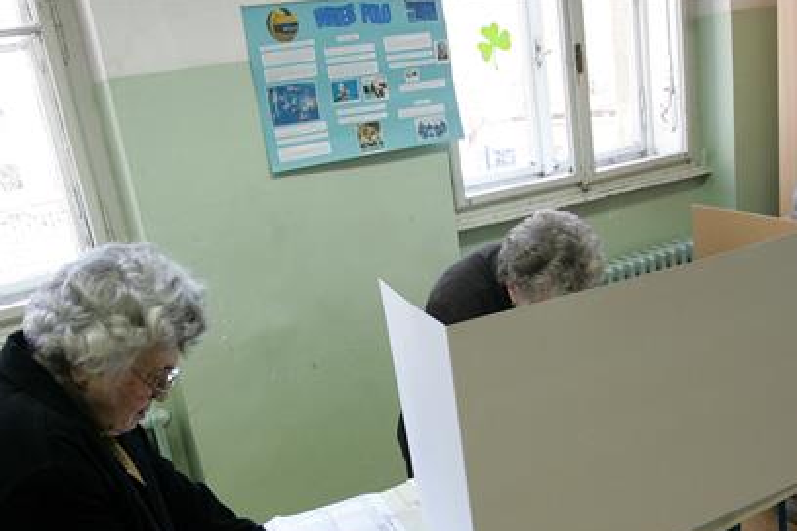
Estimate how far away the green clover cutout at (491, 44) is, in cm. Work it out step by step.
Endpoints: (494, 22), (494, 66)
Physical size ≈ 17.0 cm
Size in the image = 66 − 22 = 44 px
Focal length ≈ 830 px
Depth = focal length × physical size ÷ size in the image = 830 × 17.0 ÷ 44 = 320.7 cm
